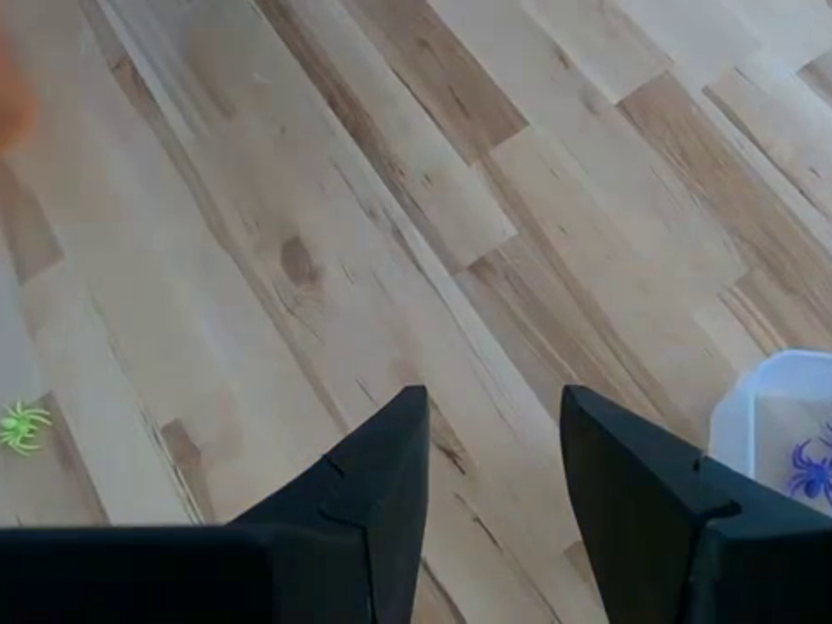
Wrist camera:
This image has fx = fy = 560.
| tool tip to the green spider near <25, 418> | 32.5 centimetres |
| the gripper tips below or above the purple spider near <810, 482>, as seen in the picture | above |
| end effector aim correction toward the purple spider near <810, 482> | right by 15.6 centimetres, down by 11.0 centimetres |
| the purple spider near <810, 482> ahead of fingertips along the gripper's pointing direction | 11.9 centimetres |
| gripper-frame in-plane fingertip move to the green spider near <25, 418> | left by 25.1 centimetres, down by 11.0 centimetres |
